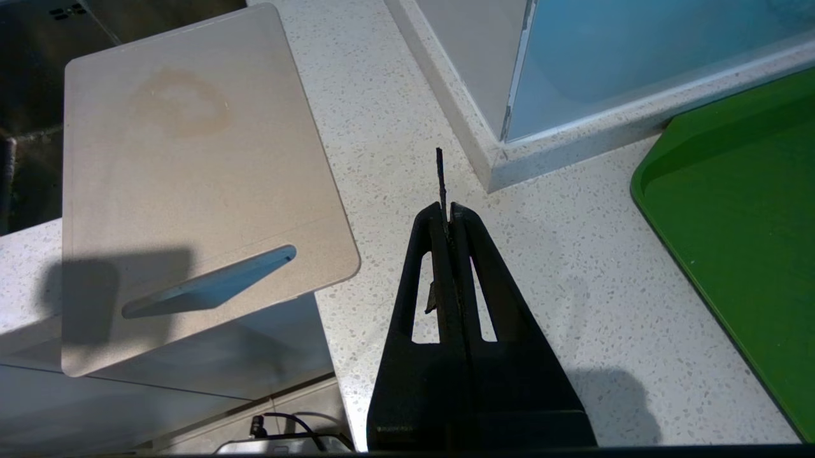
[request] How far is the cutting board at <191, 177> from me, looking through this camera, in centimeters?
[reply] 39.5 cm
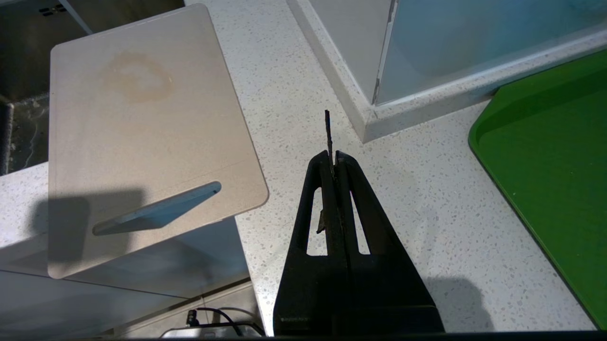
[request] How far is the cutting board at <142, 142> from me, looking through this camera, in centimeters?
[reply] 39.1 cm
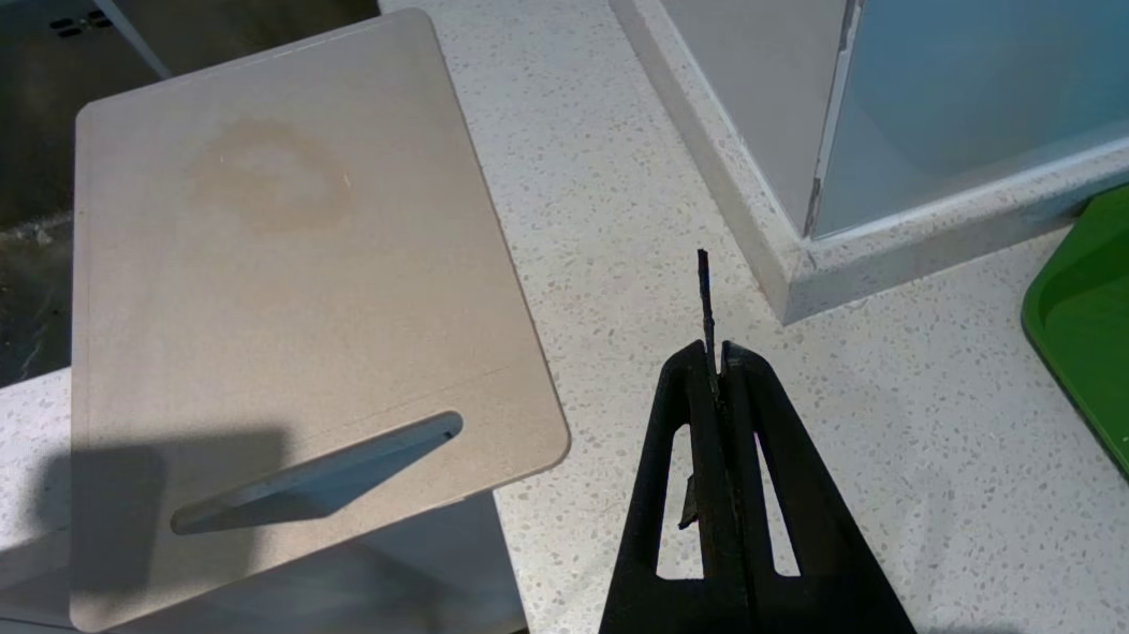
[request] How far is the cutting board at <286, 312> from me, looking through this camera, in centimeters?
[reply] 39.5 cm
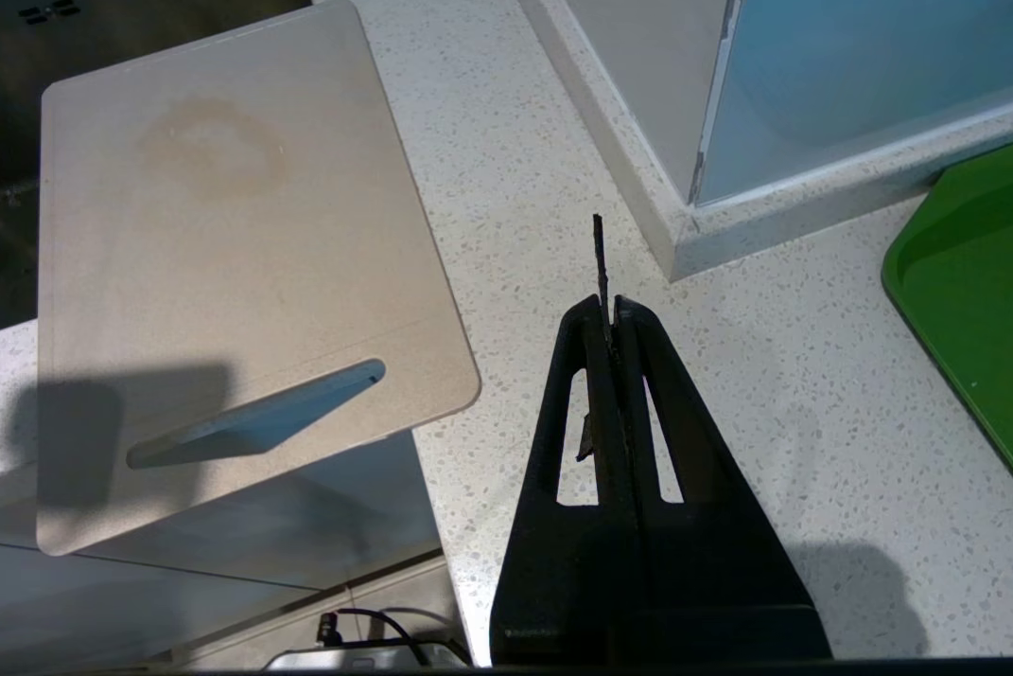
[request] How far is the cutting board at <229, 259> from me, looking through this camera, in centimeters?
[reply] 39.5 cm
